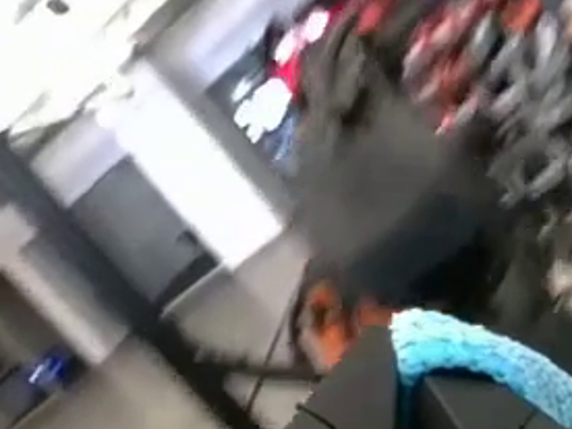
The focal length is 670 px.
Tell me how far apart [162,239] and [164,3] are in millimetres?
1643

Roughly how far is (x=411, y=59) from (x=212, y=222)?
2832 millimetres

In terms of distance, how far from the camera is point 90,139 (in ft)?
15.873

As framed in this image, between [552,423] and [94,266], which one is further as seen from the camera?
[94,266]

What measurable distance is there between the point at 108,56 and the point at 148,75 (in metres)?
0.284

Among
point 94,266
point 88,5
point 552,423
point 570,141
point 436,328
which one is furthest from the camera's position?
point 88,5

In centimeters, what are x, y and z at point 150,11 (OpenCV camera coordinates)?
(-90.8, -136.6, 463.0)

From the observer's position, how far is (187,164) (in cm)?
485.9

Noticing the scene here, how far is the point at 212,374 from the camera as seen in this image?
77.6cm

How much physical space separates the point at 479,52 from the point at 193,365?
1779 millimetres

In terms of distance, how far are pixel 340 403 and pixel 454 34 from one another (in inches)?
91.40

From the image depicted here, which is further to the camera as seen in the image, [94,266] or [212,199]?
[212,199]

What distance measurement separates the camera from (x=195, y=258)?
16.292ft

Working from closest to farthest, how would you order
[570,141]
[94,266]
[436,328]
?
[436,328], [94,266], [570,141]

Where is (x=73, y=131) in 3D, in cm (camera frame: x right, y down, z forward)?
(-148.4, -57.7, 482.7)

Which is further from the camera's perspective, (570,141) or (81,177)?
(81,177)

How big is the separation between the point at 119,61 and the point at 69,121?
55.2 centimetres

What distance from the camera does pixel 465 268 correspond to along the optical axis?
10.52 inches

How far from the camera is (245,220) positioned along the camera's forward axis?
4.907m

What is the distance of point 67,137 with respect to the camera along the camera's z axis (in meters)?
4.829

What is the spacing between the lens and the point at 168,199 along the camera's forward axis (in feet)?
16.059

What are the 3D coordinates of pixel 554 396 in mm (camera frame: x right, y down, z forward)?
(35, 24, 84)

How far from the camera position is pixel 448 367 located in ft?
0.274
